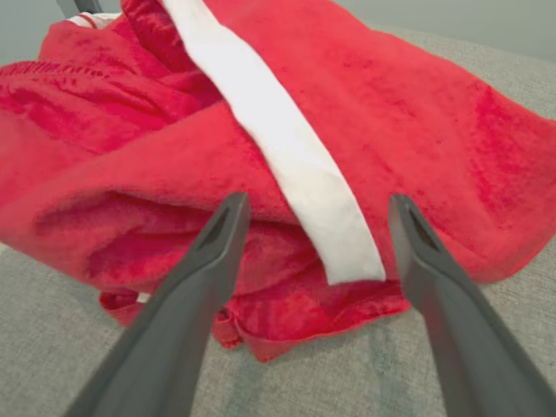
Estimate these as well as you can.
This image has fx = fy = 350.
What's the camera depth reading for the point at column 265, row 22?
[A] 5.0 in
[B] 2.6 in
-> [A] 5.0 in
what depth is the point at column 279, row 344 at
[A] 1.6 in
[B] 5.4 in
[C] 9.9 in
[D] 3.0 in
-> [B] 5.4 in
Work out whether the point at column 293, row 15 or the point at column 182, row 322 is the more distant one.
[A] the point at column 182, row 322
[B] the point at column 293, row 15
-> [B] the point at column 293, row 15
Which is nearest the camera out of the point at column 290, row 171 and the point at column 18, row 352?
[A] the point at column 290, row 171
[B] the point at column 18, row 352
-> [A] the point at column 290, row 171
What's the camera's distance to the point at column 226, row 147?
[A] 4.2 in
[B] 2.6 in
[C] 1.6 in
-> [A] 4.2 in
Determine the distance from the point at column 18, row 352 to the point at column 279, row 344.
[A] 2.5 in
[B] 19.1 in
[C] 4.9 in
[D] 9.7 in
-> [C] 4.9 in
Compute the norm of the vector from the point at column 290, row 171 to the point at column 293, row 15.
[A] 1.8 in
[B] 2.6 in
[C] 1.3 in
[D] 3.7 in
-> [B] 2.6 in
